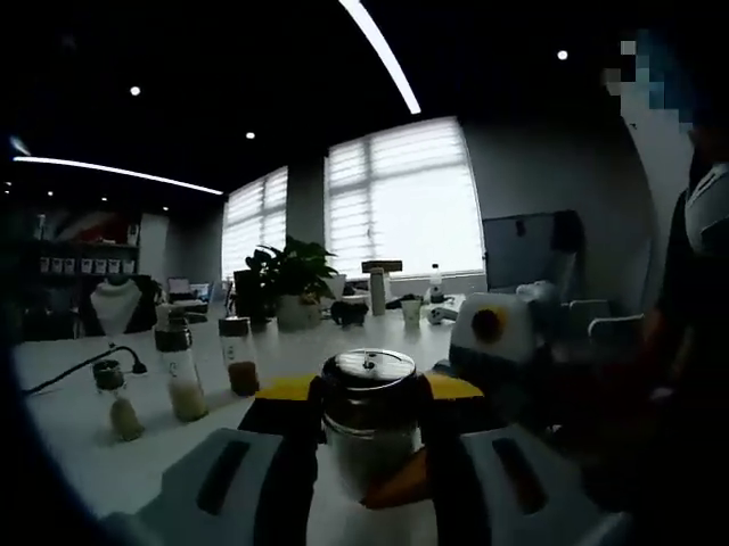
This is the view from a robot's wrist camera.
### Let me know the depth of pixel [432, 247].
7.5 feet

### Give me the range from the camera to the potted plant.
3.0 feet

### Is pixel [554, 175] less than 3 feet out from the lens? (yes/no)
no

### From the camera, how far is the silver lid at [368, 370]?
0.3 feet

